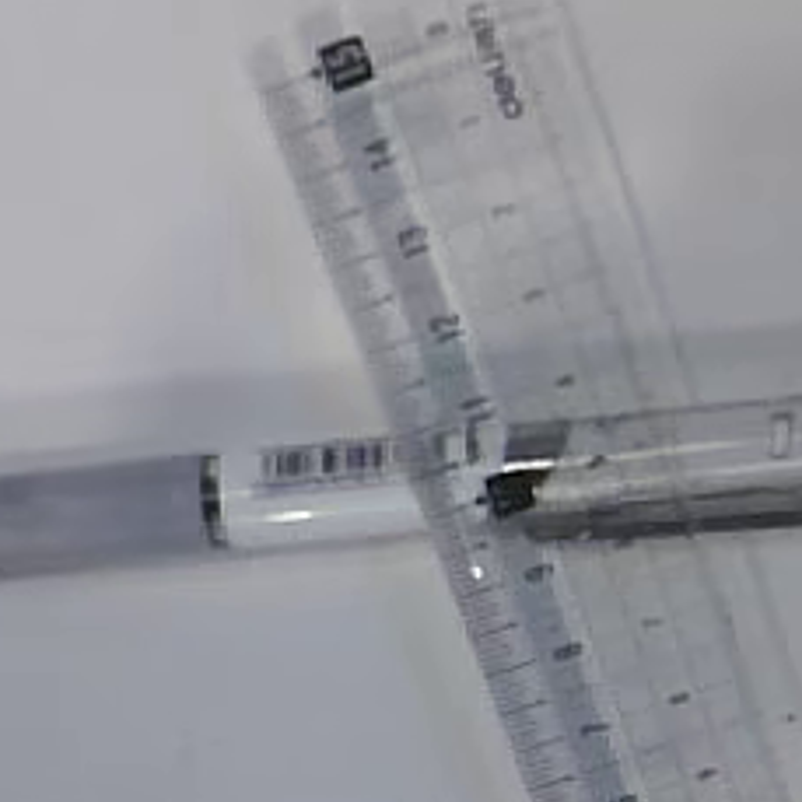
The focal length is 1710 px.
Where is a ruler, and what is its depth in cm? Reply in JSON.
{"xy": [429, 103], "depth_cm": 20.0}
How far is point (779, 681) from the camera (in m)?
0.214
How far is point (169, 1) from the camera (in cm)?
19.7
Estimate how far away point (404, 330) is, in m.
0.204
